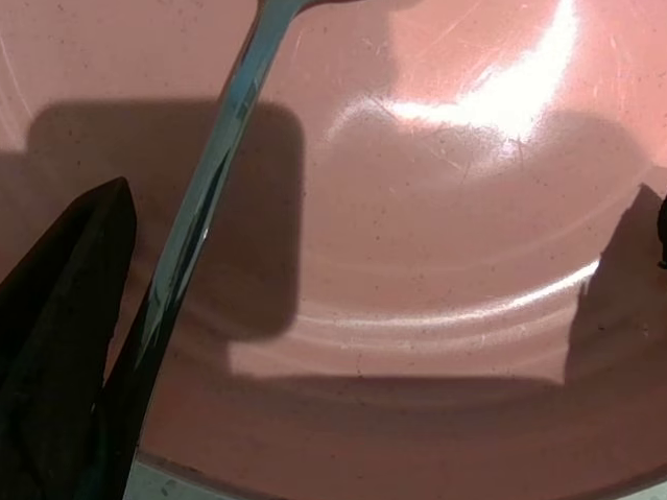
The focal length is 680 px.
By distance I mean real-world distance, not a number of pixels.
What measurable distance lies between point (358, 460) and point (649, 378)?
5.3 centimetres

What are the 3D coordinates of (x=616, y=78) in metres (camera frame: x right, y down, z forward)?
(0.053, -0.032, 0.126)

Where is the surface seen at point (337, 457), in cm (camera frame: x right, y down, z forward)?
(0.1, 3.5, 11.6)

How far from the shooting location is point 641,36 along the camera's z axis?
0.417 feet

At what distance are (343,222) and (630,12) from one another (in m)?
0.067

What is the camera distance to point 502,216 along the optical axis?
122 millimetres

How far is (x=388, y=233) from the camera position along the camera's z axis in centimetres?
12.2

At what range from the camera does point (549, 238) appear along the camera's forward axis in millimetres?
123

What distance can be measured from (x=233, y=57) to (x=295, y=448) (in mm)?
69

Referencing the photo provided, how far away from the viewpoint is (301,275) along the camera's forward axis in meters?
0.121

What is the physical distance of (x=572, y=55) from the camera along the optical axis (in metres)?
0.126

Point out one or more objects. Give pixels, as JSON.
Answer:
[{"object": "silver spoon", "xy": [247, 80]}]

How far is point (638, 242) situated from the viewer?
0.403ft

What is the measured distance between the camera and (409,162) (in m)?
0.124

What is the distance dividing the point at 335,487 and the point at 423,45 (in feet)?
0.263
